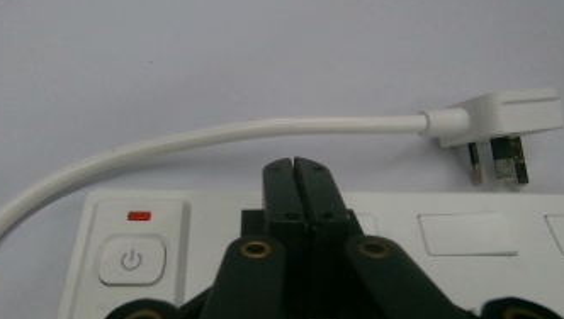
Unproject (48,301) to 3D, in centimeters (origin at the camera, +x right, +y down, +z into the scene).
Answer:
(-7.7, 4.6, 11.3)

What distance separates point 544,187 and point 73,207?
0.638 feet

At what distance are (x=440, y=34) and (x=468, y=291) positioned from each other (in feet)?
0.523

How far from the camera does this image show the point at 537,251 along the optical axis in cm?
12.0

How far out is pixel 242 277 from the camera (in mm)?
62

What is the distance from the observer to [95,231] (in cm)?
10.2

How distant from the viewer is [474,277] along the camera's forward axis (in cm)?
11.3

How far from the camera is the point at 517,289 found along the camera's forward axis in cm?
11.2

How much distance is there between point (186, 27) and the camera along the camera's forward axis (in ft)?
0.648

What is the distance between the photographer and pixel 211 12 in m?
0.207

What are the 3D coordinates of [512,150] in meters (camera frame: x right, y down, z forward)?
(0.090, -0.004, 0.151)

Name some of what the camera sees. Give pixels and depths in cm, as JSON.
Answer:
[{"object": "power button", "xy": [131, 262], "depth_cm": 9.8}]

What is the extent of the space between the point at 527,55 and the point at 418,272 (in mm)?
205

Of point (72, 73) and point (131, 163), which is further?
point (72, 73)

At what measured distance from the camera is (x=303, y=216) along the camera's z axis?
80 millimetres

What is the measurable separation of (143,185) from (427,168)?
120 mm

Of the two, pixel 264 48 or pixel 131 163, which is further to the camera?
pixel 264 48

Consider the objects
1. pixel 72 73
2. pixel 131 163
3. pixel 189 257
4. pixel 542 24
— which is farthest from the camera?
pixel 542 24
